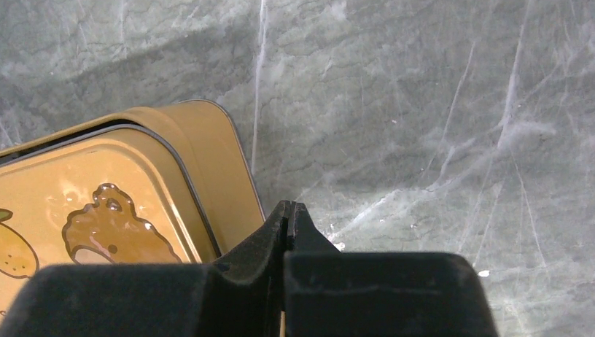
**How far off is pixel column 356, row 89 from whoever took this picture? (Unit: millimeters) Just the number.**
150

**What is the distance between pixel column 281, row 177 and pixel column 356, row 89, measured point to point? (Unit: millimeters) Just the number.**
60

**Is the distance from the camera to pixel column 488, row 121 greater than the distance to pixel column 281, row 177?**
no

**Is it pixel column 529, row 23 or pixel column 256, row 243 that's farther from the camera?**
pixel column 529, row 23

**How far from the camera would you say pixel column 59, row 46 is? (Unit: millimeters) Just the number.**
178

